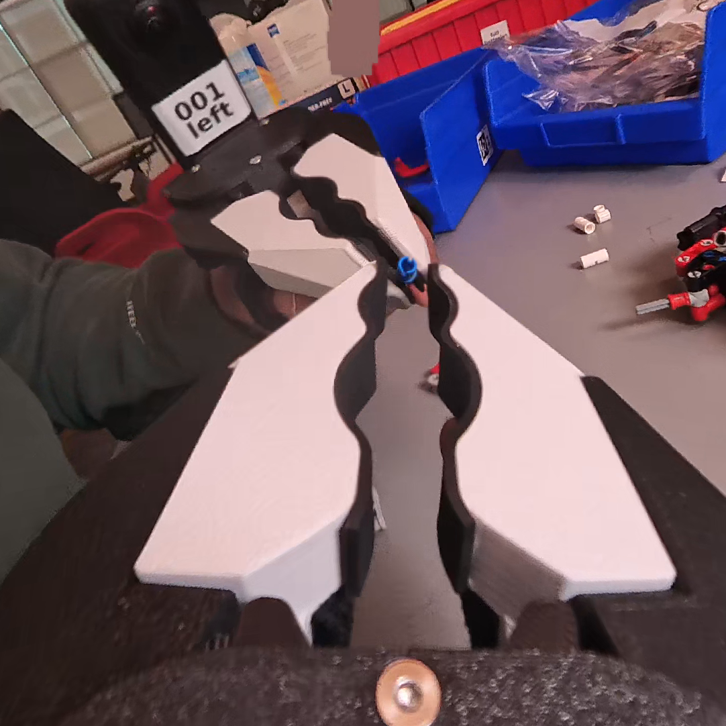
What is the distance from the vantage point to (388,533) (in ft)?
0.766

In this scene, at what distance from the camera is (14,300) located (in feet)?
1.279

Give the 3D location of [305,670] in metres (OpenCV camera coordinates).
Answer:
(-0.005, 0.029, 0.055)

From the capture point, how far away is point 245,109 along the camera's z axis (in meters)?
0.258

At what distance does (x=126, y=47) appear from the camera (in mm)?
210

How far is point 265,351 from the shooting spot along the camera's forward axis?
0.336ft

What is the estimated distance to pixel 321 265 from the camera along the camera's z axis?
170mm

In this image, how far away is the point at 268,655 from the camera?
56 mm

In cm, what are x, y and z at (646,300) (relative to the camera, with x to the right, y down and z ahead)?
(15.3, -3.5, 27.4)

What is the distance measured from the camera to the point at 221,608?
0.065 m

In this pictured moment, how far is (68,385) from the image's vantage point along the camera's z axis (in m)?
0.406
